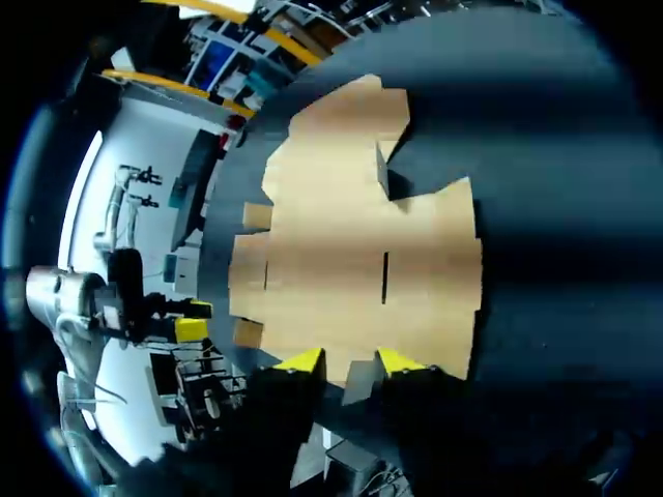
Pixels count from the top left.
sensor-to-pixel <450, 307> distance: 140 mm
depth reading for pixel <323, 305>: 227 mm
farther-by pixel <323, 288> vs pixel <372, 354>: 48 mm
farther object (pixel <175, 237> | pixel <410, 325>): pixel <175, 237>
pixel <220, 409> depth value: 1556 mm
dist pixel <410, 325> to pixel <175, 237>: 1976 mm
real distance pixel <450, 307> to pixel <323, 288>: 133 mm
